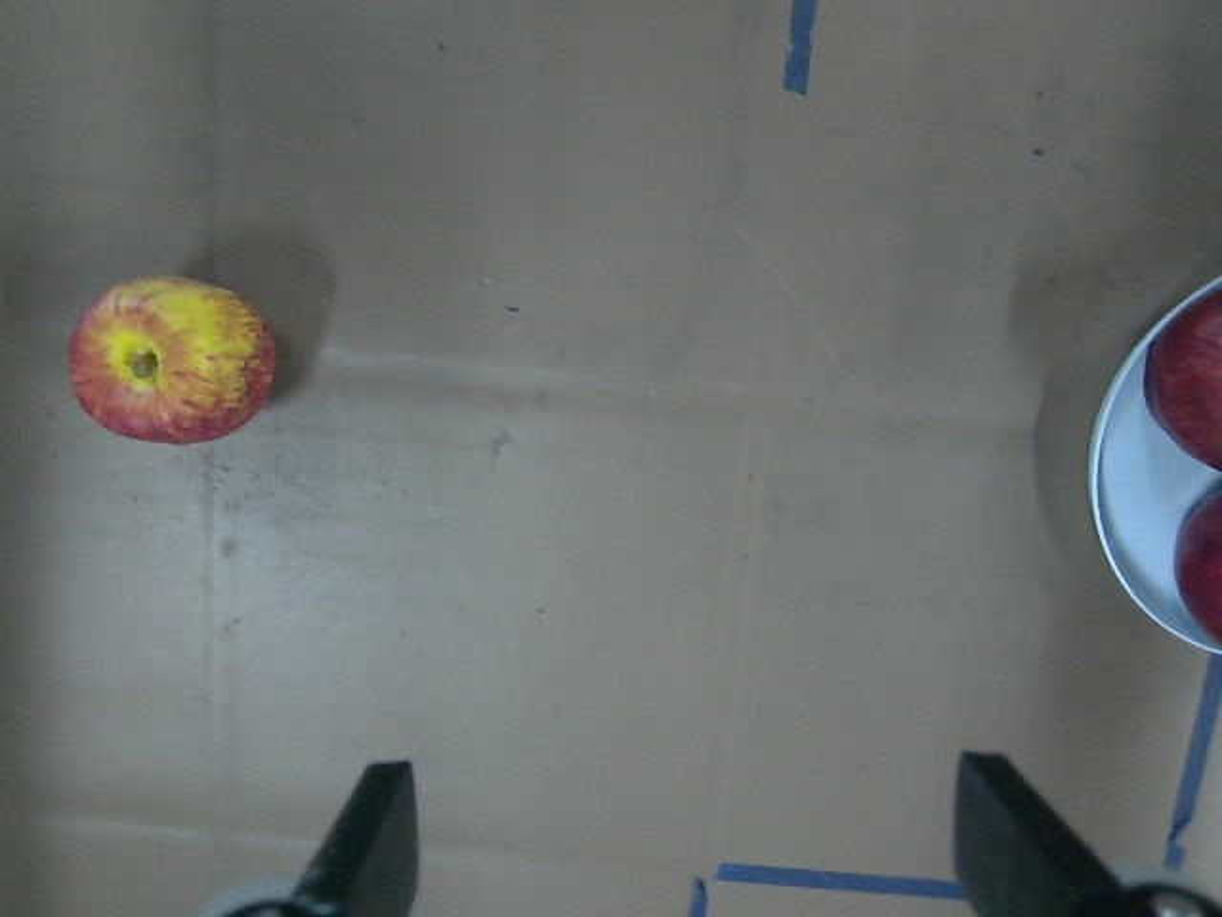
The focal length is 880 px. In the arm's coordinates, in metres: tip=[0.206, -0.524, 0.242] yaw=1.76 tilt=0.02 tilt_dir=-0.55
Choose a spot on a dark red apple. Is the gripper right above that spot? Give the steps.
Dark red apple: pixel (1186, 352)
Going straight down, the gripper lands at: (649, 524)
Offset right in the image ≈ 0.216 m
Offset up in the image ≈ 0.076 m
Image right, in the arm's axes = (cos(yaw), sin(yaw)) = (cos(1.76), sin(1.76)) = (-0.188, 0.982)
Image up, in the arm's axes = (-sin(yaw), cos(yaw)) = (-0.982, -0.188)
Move = offset right * image right + offset up * image up = 0.216 * (-0.188, 0.982) + 0.076 * (-0.982, -0.188) = (-0.115, 0.198) m
Goal = tip + move = (0.206, -0.524) + (-0.115, 0.198) = (0.091, -0.326) m
Length of the move = sqrt((-0.115)^2 + 0.198^2) = 0.229 m
Lined up (within 0.02 m)? 0.229 >= 0.02, so no
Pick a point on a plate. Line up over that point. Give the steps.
Plate: pixel (1148, 482)
Going straight down, the gripper lands at: (649, 524)
Offset right in the image ≈ 0.231 m
Offset up in the image ≈ 0.016 m
Image right, in the arm's axes = (cos(yaw), sin(yaw)) = (cos(1.76), sin(1.76)) = (-0.188, 0.982)
Image up, in the arm's axes = (-sin(yaw), cos(yaw)) = (-0.982, -0.188)
Move = offset right * image right + offset up * image up = 0.231 * (-0.188, 0.982) + 0.016 * (-0.982, -0.188) = (-0.059, 0.224) m
Goal = tip + move = (0.206, -0.524) + (-0.059, 0.224) = (0.147, -0.300) m
Length of the move = sqrt((-0.059)^2 + 0.224^2) = 0.232 m
Already lined up (within 0.02 m)? 0.232 >= 0.02, so no
